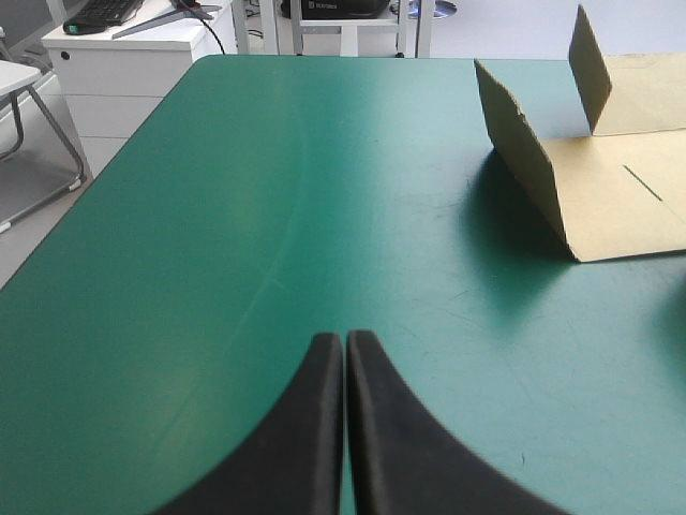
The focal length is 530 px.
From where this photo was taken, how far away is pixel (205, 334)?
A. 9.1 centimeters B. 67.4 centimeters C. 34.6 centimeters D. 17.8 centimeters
C
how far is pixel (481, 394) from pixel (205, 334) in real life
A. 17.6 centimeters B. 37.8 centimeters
A
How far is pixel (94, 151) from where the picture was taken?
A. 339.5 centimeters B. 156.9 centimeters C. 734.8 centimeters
B
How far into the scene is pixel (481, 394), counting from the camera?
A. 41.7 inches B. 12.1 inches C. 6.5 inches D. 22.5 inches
B
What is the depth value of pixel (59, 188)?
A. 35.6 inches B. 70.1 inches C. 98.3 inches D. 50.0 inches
B
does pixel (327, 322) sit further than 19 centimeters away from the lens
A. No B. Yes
B
